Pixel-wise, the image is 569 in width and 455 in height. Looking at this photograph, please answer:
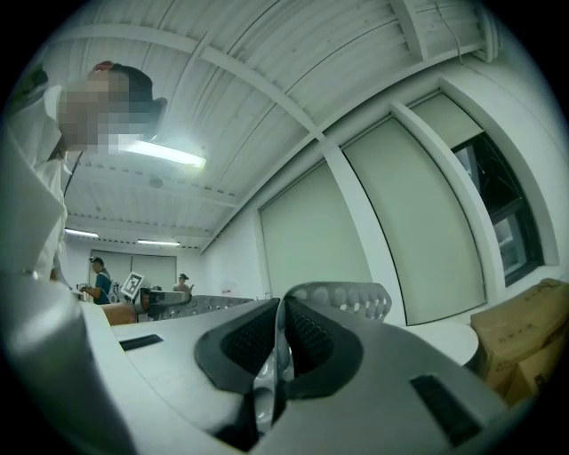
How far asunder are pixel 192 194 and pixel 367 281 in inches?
105.42

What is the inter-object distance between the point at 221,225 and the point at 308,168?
2.308 metres

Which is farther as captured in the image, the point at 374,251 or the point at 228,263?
the point at 228,263

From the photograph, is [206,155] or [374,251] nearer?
[374,251]

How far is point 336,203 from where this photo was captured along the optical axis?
4.927 feet

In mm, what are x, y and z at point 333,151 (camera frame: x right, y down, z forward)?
(539, -930, 1437)

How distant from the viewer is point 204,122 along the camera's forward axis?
1.119 m

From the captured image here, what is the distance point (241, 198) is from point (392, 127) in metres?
2.564

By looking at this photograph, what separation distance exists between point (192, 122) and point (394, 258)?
251.6 centimetres

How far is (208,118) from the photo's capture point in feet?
3.606

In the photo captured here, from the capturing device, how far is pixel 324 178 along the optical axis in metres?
1.640

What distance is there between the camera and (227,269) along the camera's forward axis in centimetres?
284.4

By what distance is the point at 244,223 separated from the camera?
2532 mm

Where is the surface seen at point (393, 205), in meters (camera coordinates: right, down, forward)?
(1.001, -0.222, 1.087)

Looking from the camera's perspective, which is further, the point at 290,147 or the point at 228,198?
the point at 228,198

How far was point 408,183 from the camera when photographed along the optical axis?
3.249ft

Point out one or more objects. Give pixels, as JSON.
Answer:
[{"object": "mat", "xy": [350, 298]}]

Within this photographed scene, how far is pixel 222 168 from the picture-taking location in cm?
180.7
